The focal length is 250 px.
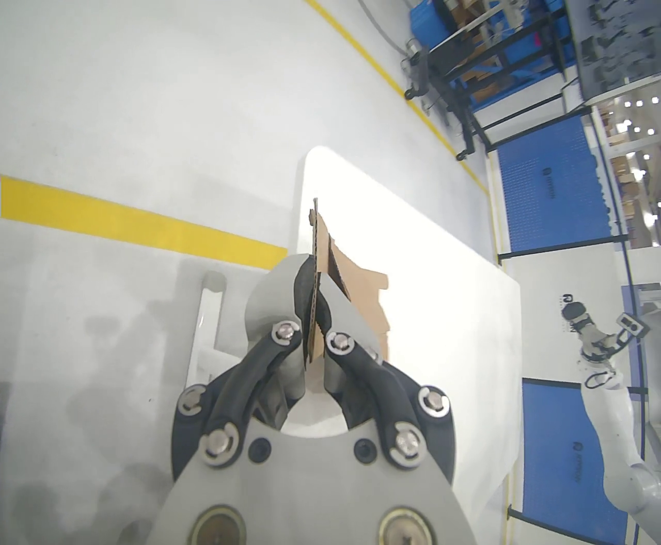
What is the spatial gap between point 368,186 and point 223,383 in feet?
0.94

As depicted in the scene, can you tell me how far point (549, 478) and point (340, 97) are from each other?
3.89 metres

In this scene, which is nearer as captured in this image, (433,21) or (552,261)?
(433,21)

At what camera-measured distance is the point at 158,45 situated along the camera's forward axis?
73.2 cm

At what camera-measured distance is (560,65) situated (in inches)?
74.15

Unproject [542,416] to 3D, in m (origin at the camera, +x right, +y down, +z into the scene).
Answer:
(2.381, 1.466, 2.405)

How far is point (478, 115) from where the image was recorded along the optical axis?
2.75 meters

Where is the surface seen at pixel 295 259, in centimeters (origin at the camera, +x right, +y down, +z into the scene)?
(-1.0, -0.9, 12.7)

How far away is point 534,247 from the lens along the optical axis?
8.953ft

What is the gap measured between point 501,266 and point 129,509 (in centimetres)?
372.8

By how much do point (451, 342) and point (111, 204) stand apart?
859 millimetres

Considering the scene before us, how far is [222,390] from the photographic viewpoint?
2.85 inches

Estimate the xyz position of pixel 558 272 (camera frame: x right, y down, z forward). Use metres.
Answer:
(2.595, -0.052, 2.495)

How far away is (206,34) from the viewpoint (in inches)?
33.21

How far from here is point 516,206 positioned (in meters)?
2.95

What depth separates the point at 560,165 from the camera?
2631 mm

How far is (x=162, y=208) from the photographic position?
70.5 cm

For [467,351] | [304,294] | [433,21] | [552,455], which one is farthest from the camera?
[552,455]

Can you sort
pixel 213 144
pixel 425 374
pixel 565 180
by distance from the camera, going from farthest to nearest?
1. pixel 565 180
2. pixel 213 144
3. pixel 425 374

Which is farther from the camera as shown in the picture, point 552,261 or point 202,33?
point 552,261

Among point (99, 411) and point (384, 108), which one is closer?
point (99, 411)

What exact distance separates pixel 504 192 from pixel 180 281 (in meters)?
3.86

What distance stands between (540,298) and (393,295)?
329.4 cm
